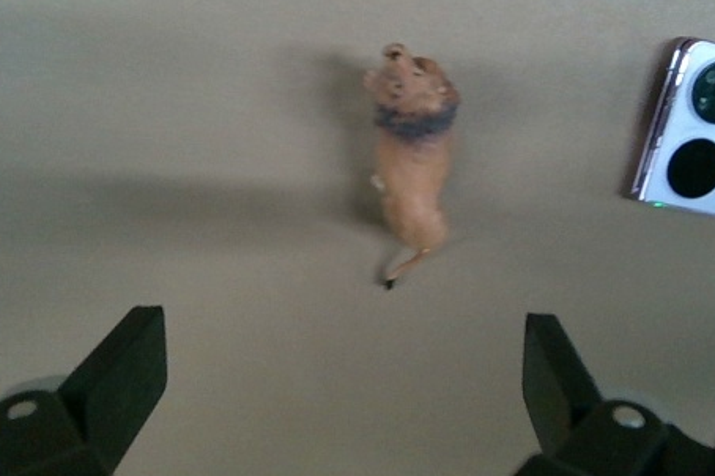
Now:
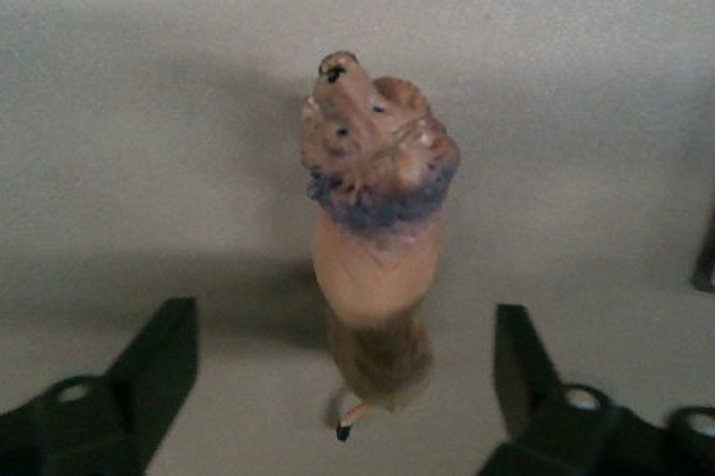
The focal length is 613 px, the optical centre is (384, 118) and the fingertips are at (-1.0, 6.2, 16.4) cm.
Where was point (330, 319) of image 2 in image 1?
[387, 199]
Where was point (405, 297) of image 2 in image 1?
[431, 181]
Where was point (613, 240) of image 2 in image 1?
[565, 162]
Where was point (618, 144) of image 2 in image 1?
[567, 99]
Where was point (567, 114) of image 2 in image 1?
[533, 80]
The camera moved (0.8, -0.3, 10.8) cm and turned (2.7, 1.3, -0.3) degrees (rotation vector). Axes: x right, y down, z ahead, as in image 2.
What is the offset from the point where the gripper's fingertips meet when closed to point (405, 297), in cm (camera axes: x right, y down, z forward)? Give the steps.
Same point in image 1: (431, 181)
Lens distortion: small
With the camera's turn undone = (431, 181) rotated by (-2.7, -1.3, 0.3) degrees = (417, 210)
Parallax in y = 210 - 297 = -87 px
Pixels from centre = 210 - 118 = 92 px
Depth = (focal length × move down - pixels from centre × move ahead) / parallax = (613 × (-0.3) - 92 × 10.8) / (-87) = (-183.9 - 993.6) / (-87) = -1177.5 / (-87) = 13.5 cm
Right of the camera = (x - centre x) × depth / focal length = (405 - 384) × 13.5 / 613 = 0.5 cm
Down from the camera = (y - centre y) × depth / focal length = (297 - 118) × 13.5 / 613 = 3.9 cm
Offset = (right, down, depth) - fingertips = (0.5, 3.9, 13.5) - (-1.0, 6.2, 16.4) = (1.5, -2.3, -2.9) cm
Would the fingertips close on that exact spot? no
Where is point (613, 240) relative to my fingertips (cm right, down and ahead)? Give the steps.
Same point in image 1: (565, 162)
Lens distortion: small
With the camera's turn undone = (565, 162) rotated by (-2.7, -1.3, 0.3) degrees = (550, 192)
Parallax in x = 550 - 613 = -63 px
Pixels from centre = 550 - 384 = 166 px
Depth = (focal length × move right - pixels from centre × move ahead) / parallax = (613 × 0.8 - 166 × 10.8) / (-63) = (490.4 - 1792.8) / (-63) = -1302.4 / (-63) = 20.7 cm
Right of the camera = (x - centre x) × depth / focal length = (613 - 384) × 20.7 / 613 = 7.7 cm
Down from the camera = (y - centre y) × depth / focal length = (240 - 118) × 20.7 / 613 = 4.1 cm
Offset = (right, down, depth) - fingertips = (7.7, 4.1, 20.7) - (-1.0, 6.2, 16.4) = (8.7, -2.1, 4.3) cm
Would the fingertips close on that exact spot? no
